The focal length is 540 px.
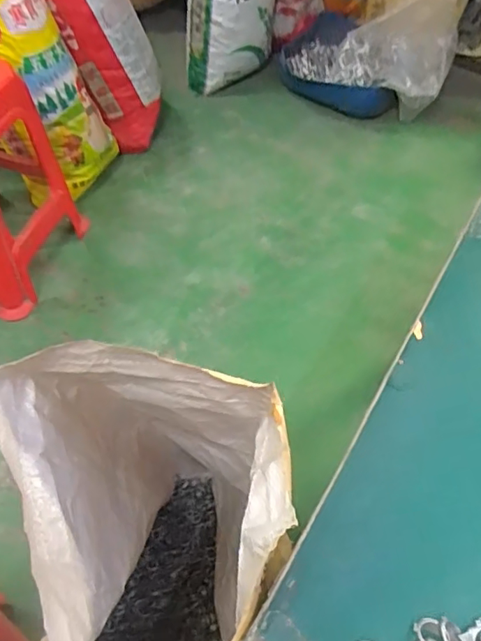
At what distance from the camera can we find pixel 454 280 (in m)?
0.568

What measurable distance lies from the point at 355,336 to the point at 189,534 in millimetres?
711

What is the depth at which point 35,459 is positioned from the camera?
47.3 centimetres

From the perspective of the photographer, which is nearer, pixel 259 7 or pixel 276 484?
pixel 276 484

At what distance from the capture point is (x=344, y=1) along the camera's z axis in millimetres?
2189

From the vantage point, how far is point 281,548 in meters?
0.395

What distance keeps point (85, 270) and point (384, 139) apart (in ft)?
3.596

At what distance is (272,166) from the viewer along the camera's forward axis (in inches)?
69.90

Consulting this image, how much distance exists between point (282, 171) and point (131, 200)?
0.483 meters

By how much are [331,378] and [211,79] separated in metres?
1.230

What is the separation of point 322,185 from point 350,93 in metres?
0.358

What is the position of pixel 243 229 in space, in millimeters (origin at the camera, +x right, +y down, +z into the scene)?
(5, -254, 1583)

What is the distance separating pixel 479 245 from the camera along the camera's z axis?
1.951ft

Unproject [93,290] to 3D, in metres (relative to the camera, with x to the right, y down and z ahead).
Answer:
(-0.410, -0.080, 1.477)

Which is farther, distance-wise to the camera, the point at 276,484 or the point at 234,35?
the point at 234,35

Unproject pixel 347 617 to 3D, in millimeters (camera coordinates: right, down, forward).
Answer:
(73, 205, 357)

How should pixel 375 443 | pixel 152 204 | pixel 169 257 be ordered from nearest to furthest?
pixel 375 443, pixel 169 257, pixel 152 204

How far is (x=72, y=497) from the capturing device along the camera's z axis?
497 mm

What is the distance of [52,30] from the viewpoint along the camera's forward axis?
1476 millimetres

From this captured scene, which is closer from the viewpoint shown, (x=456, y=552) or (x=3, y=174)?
(x=456, y=552)

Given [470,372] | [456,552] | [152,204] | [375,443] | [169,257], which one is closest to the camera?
[456,552]

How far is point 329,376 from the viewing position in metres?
1.346

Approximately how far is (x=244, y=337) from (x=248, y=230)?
34.2cm
